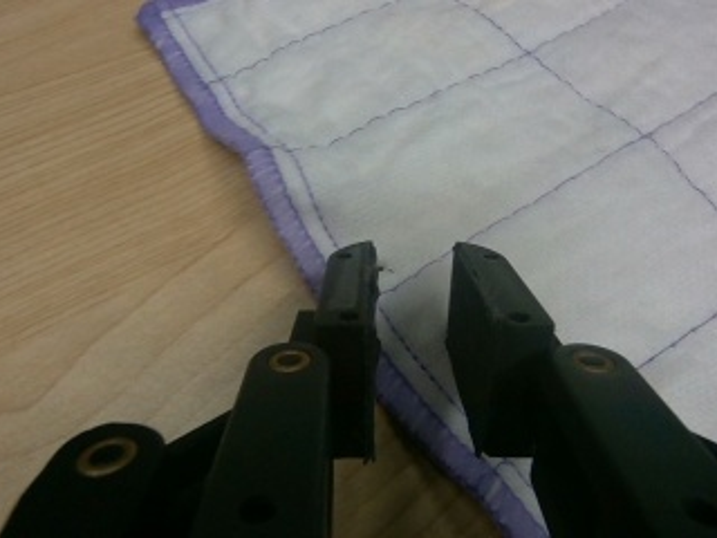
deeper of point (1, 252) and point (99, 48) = point (99, 48)
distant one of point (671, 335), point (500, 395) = point (671, 335)
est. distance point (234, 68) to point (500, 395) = 13.0 centimetres
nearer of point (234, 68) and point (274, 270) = point (274, 270)
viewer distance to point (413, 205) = 12.8 centimetres
